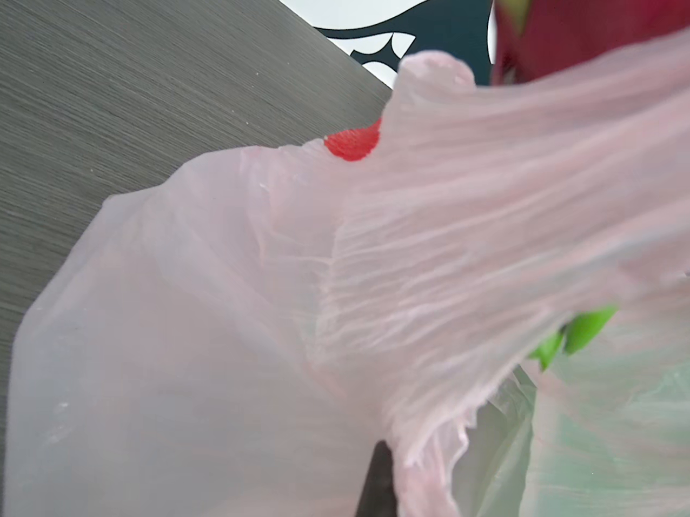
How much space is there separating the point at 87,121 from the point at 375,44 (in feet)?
1.328

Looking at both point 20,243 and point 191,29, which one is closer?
point 20,243

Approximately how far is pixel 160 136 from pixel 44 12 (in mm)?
115

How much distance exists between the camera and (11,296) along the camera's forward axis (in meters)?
0.209

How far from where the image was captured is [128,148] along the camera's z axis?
0.924 feet

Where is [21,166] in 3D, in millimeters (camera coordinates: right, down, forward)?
(-188, -51, 241)

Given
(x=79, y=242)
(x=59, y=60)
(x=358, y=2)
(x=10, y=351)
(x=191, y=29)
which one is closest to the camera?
(x=10, y=351)

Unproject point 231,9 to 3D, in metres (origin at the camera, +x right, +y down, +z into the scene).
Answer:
(-0.125, -0.263, 0.429)

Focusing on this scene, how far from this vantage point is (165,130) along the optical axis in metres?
0.306

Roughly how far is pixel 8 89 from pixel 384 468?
0.316 m

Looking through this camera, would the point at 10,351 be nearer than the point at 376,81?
Yes

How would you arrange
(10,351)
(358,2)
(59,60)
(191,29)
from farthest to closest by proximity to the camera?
1. (358,2)
2. (191,29)
3. (59,60)
4. (10,351)

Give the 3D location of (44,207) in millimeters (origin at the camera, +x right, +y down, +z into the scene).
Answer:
(-173, -28, 237)

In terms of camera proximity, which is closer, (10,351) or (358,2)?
(10,351)

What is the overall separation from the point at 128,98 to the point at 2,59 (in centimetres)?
6.7

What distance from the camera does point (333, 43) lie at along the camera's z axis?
52.3cm

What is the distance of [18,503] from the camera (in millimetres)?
175

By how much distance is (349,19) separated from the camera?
517mm

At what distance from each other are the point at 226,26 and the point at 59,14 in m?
0.151

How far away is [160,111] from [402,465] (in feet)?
1.049

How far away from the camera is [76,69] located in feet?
0.953

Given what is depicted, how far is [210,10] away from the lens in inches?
16.08

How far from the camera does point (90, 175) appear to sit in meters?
0.259
